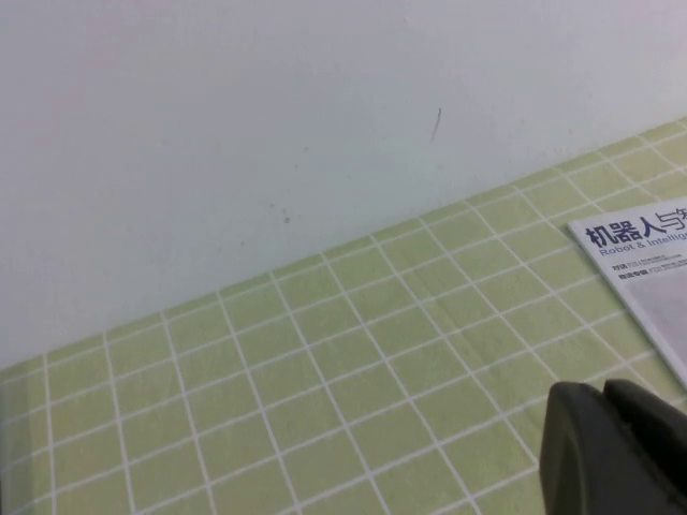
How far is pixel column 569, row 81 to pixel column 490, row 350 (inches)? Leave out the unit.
10.4
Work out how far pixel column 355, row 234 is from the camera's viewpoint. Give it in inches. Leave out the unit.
23.1
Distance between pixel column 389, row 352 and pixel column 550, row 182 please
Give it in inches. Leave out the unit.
9.9
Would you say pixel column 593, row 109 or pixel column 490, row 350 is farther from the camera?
pixel column 593, row 109
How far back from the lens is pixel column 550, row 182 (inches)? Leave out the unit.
24.2
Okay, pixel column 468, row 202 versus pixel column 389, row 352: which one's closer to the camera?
pixel column 389, row 352
